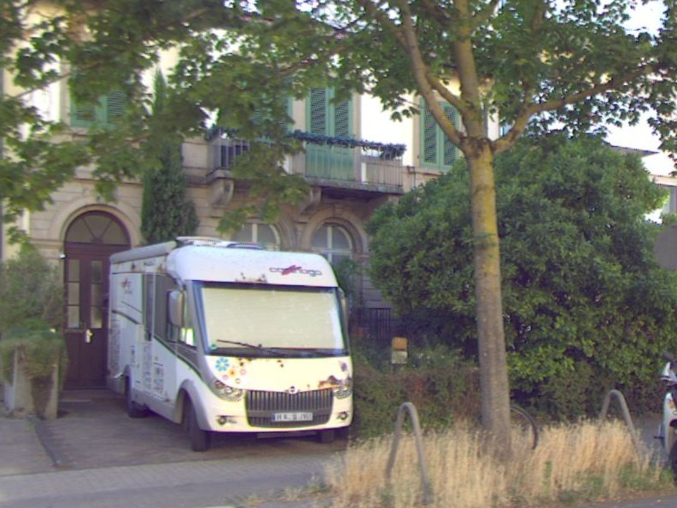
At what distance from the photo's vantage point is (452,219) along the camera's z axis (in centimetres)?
1412

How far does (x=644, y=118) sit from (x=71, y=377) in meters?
12.4

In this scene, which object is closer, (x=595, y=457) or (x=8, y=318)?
(x=595, y=457)

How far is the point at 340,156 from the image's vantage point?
19.2 m

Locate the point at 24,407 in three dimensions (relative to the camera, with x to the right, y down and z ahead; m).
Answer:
(-4.91, 2.36, 13.86)

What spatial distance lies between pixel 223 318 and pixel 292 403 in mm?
1429

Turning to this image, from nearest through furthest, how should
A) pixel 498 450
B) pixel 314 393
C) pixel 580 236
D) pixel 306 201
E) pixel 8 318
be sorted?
1. pixel 498 450
2. pixel 314 393
3. pixel 580 236
4. pixel 8 318
5. pixel 306 201

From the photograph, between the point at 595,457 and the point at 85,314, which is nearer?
the point at 595,457

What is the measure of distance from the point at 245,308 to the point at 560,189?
5.45m

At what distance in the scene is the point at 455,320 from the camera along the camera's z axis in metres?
14.3

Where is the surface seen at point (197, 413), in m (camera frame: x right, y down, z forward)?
(-1.76, 1.95, 10.86)

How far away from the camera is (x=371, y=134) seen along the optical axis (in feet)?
63.8

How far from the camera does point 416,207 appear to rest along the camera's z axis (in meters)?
14.2

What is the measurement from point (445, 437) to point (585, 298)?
606 cm

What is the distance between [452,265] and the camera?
43.3 feet

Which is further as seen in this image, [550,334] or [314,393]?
[550,334]

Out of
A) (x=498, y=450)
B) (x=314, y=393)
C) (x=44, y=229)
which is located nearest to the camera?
(x=498, y=450)

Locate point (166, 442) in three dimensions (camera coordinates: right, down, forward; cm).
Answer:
(-220, 237, 1117)

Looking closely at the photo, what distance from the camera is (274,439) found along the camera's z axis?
11484 mm

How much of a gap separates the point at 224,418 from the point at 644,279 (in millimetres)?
6709

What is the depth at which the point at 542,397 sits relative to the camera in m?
14.1

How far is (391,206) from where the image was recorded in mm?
16051

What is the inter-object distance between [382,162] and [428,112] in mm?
11263
